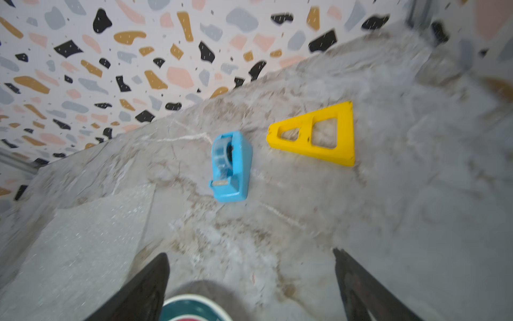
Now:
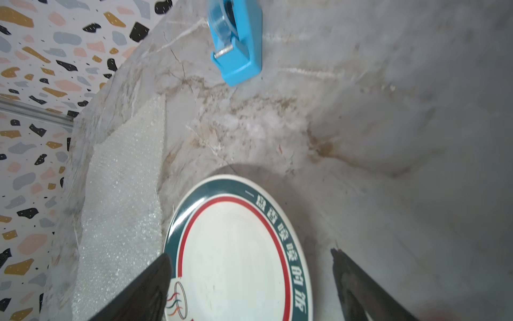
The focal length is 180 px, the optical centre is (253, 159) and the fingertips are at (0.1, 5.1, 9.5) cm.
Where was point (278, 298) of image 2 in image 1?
out of view
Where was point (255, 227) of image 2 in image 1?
out of view
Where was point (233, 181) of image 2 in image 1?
[207, 306]
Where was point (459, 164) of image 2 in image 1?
out of view
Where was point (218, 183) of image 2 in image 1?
[191, 304]
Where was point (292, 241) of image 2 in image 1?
out of view
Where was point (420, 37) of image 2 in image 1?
[353, 219]
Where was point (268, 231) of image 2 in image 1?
out of view
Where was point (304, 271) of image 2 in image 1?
out of view
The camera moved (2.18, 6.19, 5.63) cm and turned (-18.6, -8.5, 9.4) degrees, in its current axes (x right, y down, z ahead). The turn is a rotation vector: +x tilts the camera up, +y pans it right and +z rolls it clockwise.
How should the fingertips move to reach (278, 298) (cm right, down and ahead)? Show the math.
In image 1: out of view, so can't triangulate
Depth by eye ≈ 15.0 cm
Right of the camera ≈ 2.1 cm
Down from the camera ≈ 10.8 cm
From the fingertips = (right, down, depth) − fingertips = (2.1, 10.8, 15.0) − (0.1, 5.1, 9.5) = (2.0, 5.7, 5.5) cm
Between the fingers? no
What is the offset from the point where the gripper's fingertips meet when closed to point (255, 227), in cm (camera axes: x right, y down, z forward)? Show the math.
In image 1: out of view, so can't triangulate
Depth by eye ≈ 17.2 cm
Right of the camera ≈ 0.3 cm
Down from the camera ≈ 6.1 cm
From the fingertips = (right, down, depth) − fingertips = (0.3, 6.1, 17.2) − (0.1, 5.1, 9.5) = (0.2, 1.0, 7.7) cm
Between the fingers? no
